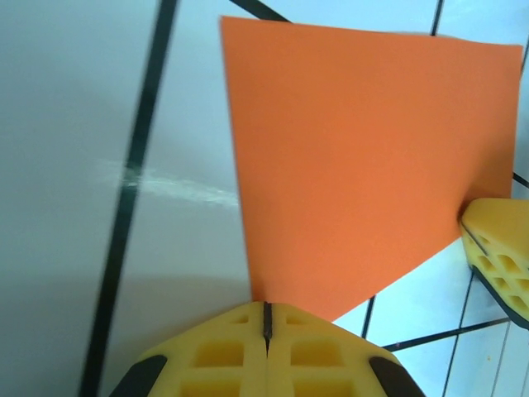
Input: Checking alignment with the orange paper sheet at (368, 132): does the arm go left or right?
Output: right
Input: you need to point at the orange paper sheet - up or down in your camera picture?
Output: up
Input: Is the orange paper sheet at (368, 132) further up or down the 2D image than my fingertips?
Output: up
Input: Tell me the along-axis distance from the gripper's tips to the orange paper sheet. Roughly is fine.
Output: 42 millimeters
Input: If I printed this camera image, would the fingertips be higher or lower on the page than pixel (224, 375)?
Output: higher
